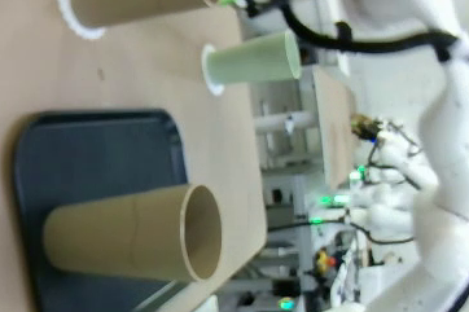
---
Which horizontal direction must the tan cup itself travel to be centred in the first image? right
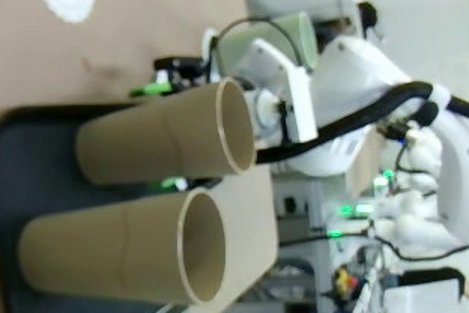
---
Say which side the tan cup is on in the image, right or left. left
